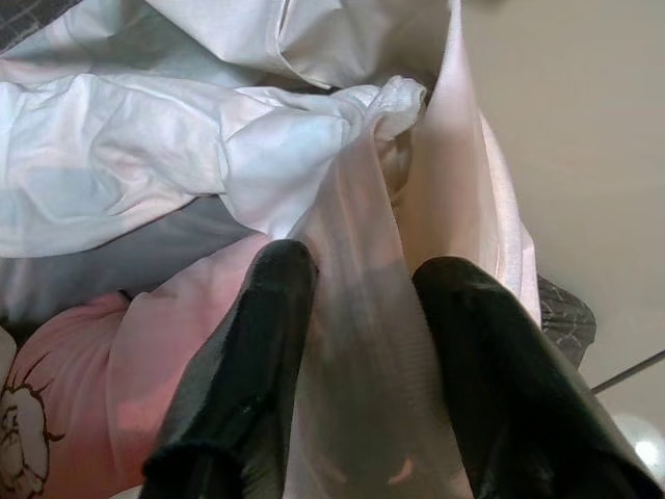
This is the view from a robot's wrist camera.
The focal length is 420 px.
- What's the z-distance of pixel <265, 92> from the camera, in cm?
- About 23.9 cm from the camera.
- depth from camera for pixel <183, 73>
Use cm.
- 31.1 cm or so.
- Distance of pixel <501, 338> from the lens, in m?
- The depth is 0.064 m.
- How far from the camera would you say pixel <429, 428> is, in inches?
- 3.0 in.
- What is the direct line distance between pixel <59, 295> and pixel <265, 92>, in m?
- About 0.198 m.
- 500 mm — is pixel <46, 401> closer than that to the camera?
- Yes
